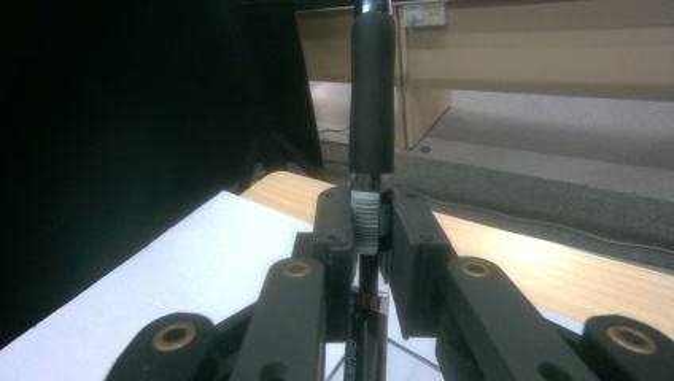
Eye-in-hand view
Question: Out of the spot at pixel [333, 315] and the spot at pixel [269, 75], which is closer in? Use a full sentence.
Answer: Of the spot at pixel [333, 315] and the spot at pixel [269, 75], the lower depth value goes to the spot at pixel [333, 315].

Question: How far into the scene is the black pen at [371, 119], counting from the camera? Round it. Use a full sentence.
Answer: The camera's distance to the black pen at [371, 119] comes out to 0.09 m.

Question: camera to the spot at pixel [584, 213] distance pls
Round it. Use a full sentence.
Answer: Measured from the camera, the spot at pixel [584, 213] is 1.26 m away.

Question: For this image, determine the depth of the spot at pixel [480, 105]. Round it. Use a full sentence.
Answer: The estimated depth of the spot at pixel [480, 105] from the camera is 2.09 m.

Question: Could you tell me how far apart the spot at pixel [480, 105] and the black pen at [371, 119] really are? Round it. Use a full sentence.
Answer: Taking depth into account, the spot at pixel [480, 105] and the black pen at [371, 119] are 2.23 m apart.

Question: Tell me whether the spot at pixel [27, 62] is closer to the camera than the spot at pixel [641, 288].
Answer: No.

